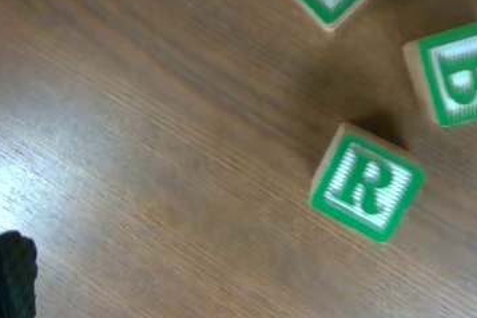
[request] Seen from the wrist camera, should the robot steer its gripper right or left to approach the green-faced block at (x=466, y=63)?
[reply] Right
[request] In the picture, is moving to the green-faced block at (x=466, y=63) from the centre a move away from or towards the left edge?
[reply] Away from
